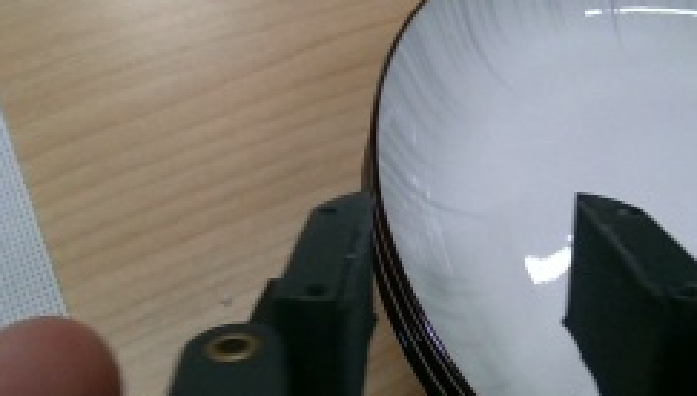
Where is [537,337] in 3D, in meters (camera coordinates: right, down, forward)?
(0.043, 0.032, 0.137)

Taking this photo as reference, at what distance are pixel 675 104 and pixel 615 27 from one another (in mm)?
30

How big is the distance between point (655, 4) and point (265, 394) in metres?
0.172

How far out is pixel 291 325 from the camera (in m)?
0.072

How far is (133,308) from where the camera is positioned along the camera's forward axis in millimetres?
152

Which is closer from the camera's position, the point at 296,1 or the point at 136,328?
the point at 136,328

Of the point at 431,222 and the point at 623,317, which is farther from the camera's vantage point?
the point at 431,222

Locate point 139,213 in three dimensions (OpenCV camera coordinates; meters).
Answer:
(-0.053, 0.004, 0.167)

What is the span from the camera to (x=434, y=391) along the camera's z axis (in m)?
0.106

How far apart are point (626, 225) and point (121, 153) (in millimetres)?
137

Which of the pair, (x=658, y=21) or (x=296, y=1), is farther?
(x=296, y=1)

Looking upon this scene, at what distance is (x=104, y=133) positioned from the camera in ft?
0.591

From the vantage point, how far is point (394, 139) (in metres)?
0.139

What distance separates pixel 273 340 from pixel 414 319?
0.113 ft

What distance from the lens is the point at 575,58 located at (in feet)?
0.577

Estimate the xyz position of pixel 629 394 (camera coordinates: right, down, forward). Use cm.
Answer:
(3.6, 2.5, 7.5)

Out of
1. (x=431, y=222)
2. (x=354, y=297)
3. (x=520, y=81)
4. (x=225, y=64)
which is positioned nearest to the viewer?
(x=354, y=297)

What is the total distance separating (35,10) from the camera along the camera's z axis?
204 millimetres

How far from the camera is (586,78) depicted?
0.176m

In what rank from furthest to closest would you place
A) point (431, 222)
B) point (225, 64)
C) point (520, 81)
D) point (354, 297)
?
point (225, 64) > point (520, 81) > point (431, 222) > point (354, 297)

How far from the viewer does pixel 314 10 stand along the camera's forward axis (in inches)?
8.49

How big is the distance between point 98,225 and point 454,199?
0.089 meters

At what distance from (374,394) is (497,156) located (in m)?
0.068
